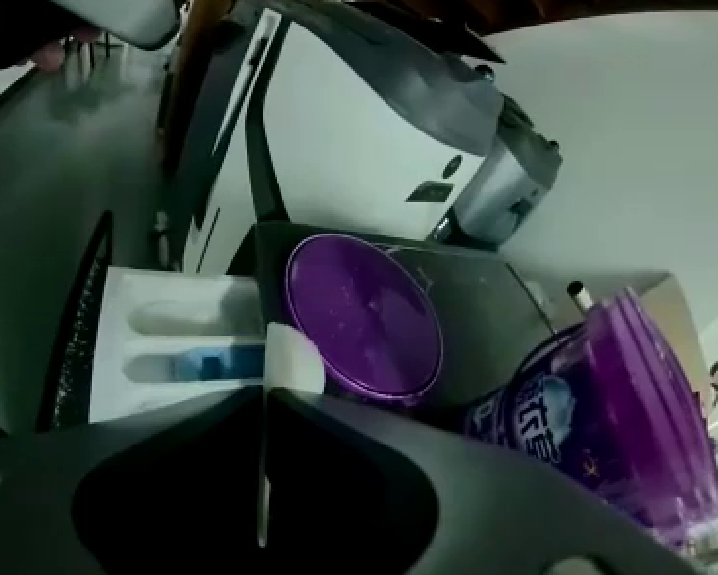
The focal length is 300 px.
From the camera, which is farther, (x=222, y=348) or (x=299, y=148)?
(x=299, y=148)

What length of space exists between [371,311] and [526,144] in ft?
3.067

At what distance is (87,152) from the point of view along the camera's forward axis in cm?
106.8

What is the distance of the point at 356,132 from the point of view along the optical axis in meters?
0.416

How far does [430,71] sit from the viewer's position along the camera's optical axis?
38.1cm

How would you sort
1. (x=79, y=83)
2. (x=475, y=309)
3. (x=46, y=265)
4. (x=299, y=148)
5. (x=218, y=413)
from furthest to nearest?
(x=79, y=83) → (x=46, y=265) → (x=299, y=148) → (x=475, y=309) → (x=218, y=413)

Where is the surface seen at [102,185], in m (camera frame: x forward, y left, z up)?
(1.037, 1.232, 0.482)

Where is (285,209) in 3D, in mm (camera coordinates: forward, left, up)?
(512, 129, 142)

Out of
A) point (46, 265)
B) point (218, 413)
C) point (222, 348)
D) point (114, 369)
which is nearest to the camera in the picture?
point (218, 413)

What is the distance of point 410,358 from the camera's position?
26.1 cm

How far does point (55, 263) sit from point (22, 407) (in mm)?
551

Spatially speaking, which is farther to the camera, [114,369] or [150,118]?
[150,118]

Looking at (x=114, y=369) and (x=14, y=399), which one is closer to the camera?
(x=114, y=369)

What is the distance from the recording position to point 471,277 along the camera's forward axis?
1.479 feet

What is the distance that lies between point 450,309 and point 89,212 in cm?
142.7

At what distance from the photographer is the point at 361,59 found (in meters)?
0.359

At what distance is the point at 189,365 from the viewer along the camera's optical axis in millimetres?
216

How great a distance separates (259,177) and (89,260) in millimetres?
401

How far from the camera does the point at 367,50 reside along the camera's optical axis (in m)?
0.358

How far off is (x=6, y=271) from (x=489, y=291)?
56.09 inches

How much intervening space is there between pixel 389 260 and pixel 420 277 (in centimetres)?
5.5

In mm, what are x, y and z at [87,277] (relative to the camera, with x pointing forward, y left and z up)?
(148, 182, 1)

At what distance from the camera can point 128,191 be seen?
1.113 metres
